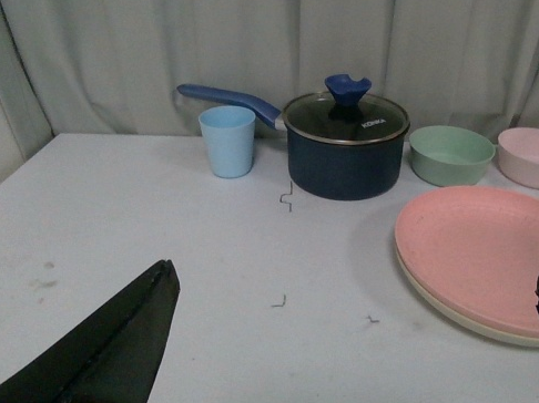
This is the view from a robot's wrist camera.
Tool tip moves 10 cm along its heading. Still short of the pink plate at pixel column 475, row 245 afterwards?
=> Yes
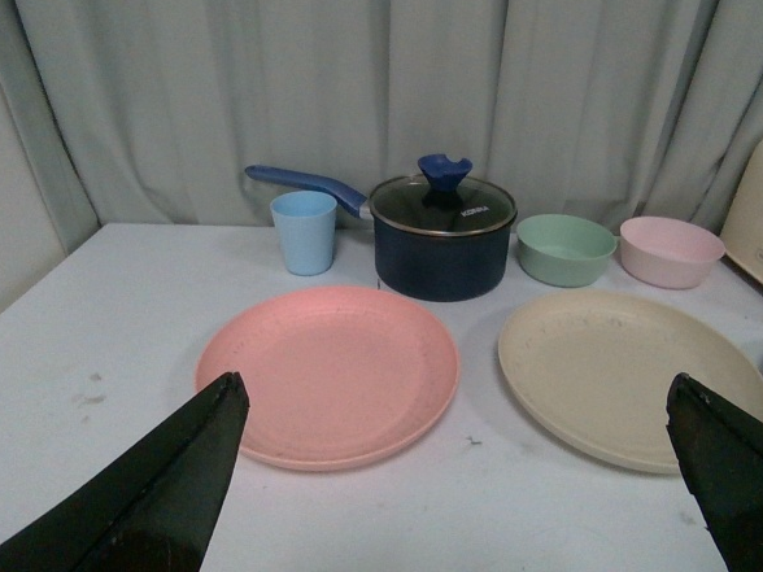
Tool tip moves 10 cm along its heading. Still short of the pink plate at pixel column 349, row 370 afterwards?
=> Yes
